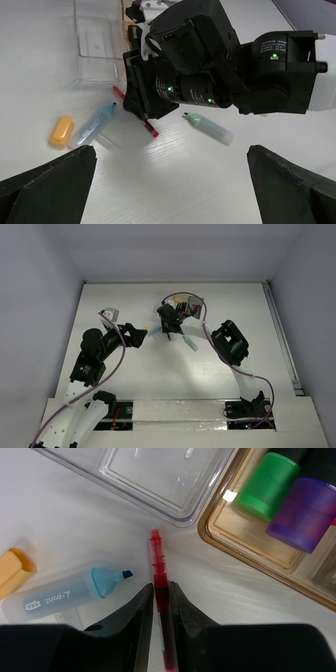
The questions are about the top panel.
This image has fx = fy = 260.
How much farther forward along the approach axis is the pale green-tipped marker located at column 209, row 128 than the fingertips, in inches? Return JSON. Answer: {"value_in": 8.4}
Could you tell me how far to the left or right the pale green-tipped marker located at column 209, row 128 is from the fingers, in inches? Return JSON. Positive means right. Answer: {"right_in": 2.3}
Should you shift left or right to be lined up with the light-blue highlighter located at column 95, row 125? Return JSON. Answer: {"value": "left"}
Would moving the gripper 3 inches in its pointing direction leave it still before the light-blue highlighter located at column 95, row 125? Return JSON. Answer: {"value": true}
